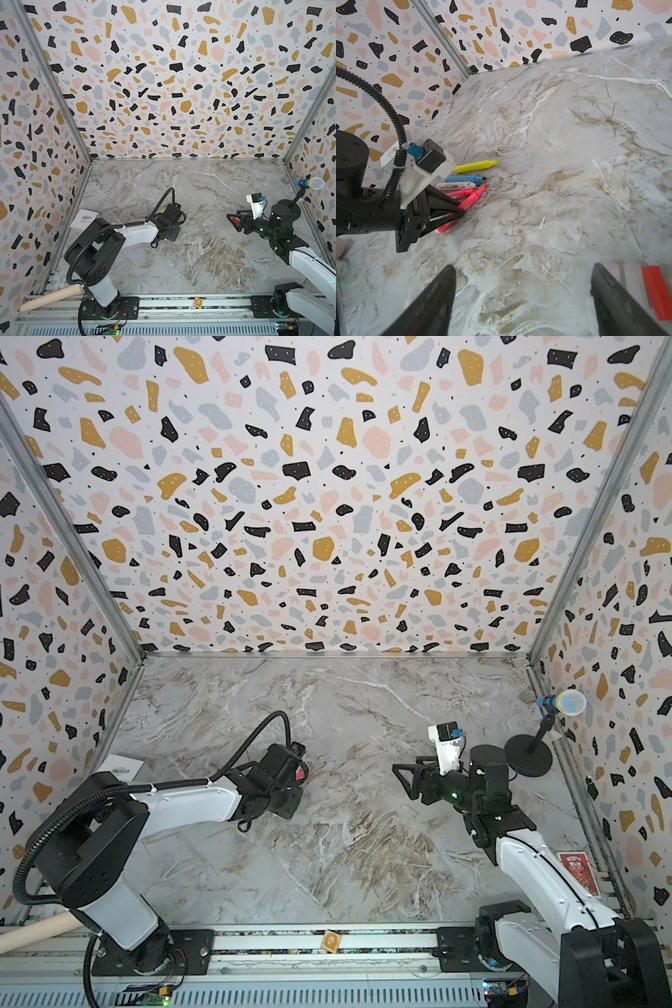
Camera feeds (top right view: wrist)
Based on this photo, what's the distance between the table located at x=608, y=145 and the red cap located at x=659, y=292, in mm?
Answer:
The table located at x=608, y=145 and the red cap located at x=659, y=292 are 183 mm apart.
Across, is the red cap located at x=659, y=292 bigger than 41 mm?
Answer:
No.
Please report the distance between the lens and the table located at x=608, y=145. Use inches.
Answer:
The table located at x=608, y=145 sits 11.4 in from the camera.
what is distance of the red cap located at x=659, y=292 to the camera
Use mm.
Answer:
The red cap located at x=659, y=292 is at a depth of 165 mm.
